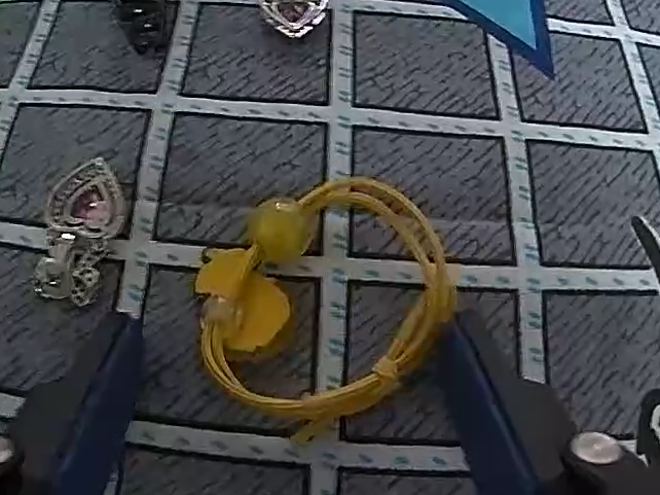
If the bead seen at (280,230) tows the silver brooch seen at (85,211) behind it, which way is the pair heading in the image, right or left?
=> right
Which arrow key, right or left, moves a cursor on this image from the bead seen at (280,230) toward the silver brooch?
=> left
